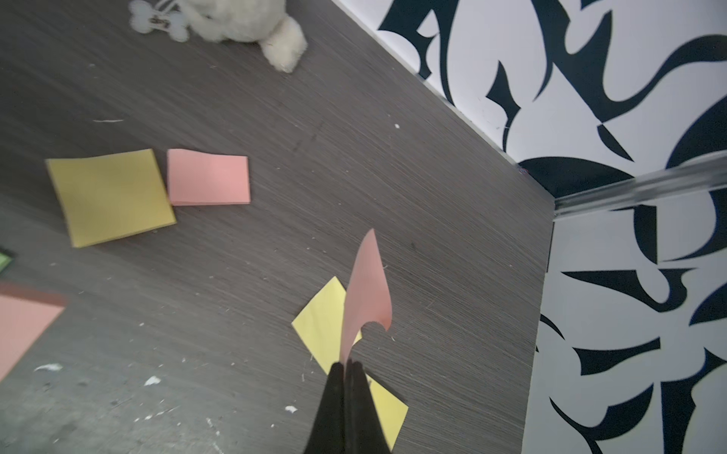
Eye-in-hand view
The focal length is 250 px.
**is the pink page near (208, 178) less than 0.03 m across
Write 1 for yes and 0 for no.**
0

**In which horizontal direction must the pink page be translated to be centred in the frame?**
right

